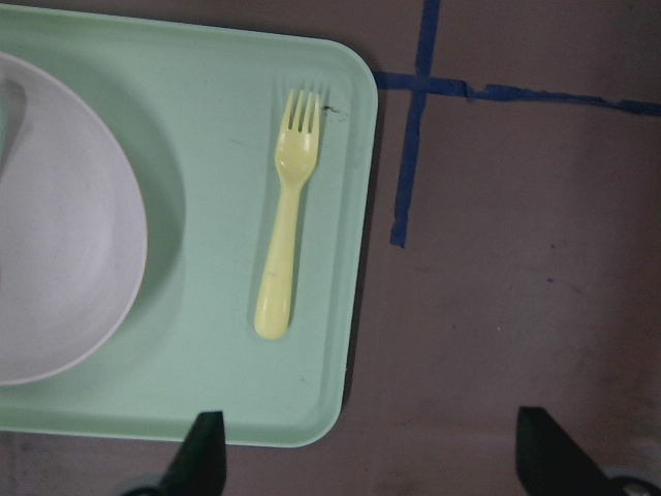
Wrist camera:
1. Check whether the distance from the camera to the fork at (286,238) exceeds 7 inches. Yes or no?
Yes.
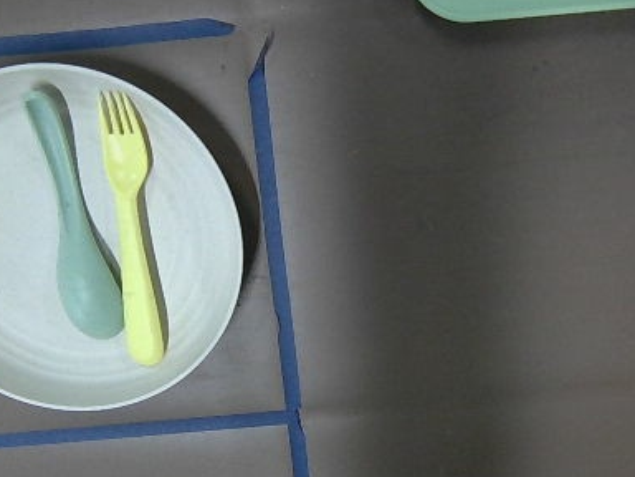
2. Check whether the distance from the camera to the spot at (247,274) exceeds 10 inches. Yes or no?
Yes.
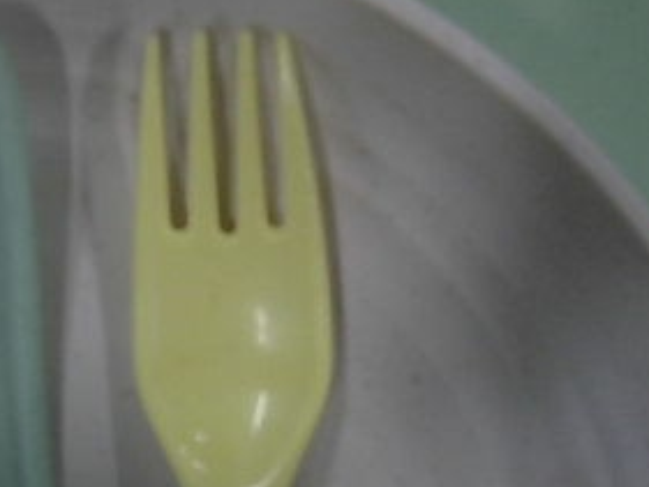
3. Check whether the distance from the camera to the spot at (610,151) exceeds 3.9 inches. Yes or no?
Yes.
